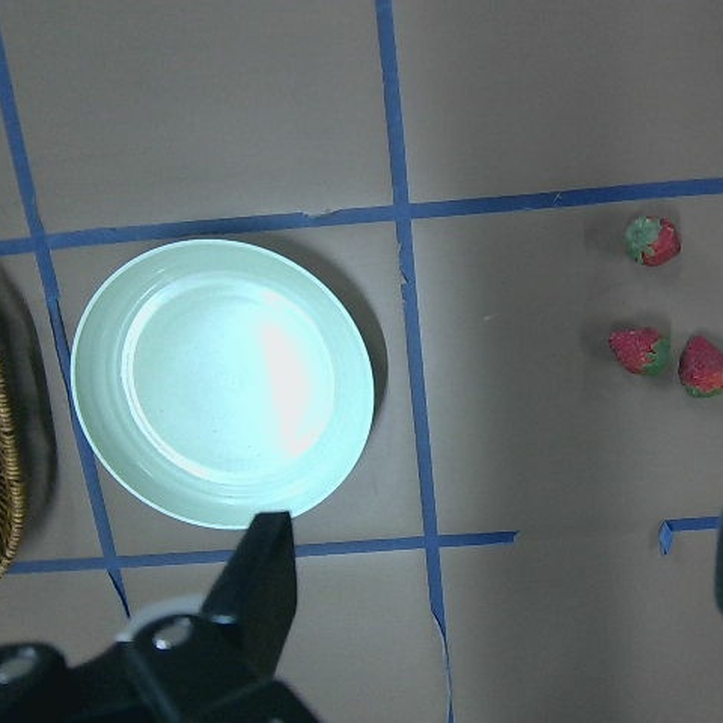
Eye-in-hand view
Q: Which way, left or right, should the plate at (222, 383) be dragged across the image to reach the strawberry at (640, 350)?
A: right
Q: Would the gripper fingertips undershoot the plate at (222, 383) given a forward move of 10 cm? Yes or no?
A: yes
